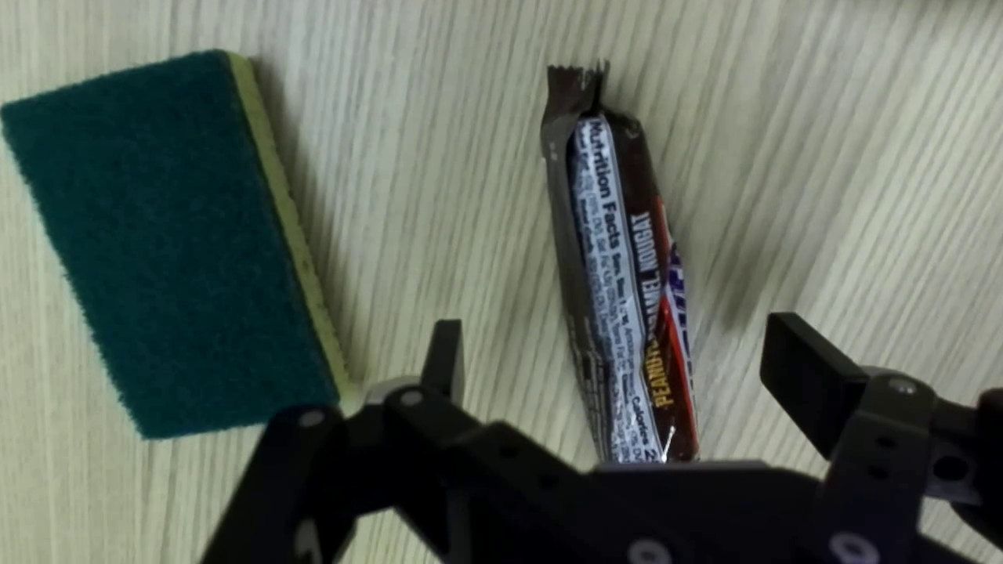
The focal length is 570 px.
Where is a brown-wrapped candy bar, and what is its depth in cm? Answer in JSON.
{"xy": [611, 274], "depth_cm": 15.0}
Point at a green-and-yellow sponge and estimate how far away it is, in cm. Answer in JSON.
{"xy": [164, 251], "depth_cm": 16.6}
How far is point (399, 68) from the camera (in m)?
0.165
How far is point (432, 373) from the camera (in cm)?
12.7
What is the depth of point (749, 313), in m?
0.177
